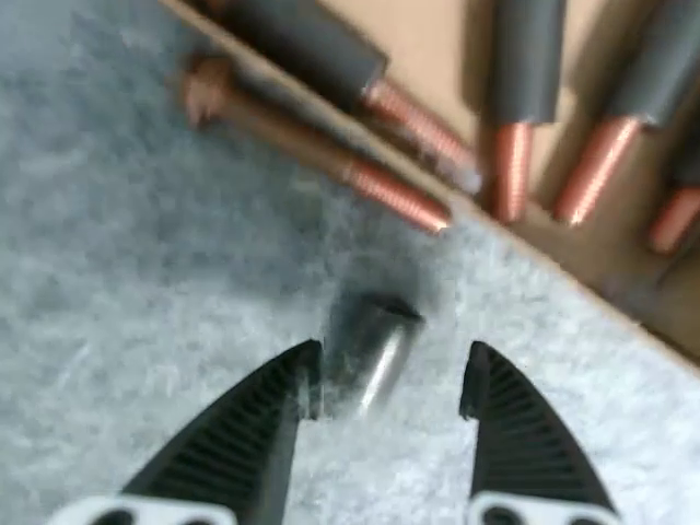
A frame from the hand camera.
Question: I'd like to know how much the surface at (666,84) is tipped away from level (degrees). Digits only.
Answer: 4

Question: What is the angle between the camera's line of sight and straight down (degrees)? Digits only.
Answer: 11

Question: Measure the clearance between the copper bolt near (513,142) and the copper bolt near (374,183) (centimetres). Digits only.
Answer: 1

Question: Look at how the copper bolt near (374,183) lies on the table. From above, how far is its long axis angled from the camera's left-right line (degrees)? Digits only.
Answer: 29

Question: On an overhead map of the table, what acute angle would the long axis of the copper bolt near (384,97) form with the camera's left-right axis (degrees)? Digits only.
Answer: 37

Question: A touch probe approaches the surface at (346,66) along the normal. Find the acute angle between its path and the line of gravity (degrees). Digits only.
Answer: 2

